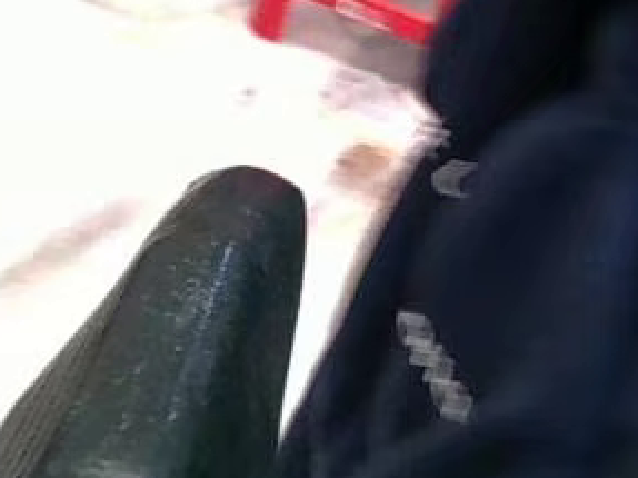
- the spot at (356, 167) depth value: 116 centimeters
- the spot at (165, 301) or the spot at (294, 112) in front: the spot at (165, 301)
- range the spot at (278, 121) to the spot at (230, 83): 9 centimeters
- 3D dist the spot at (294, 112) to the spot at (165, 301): 114 centimeters
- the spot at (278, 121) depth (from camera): 118 centimeters
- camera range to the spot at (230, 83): 121 centimeters
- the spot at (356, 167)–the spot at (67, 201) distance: 35 centimeters
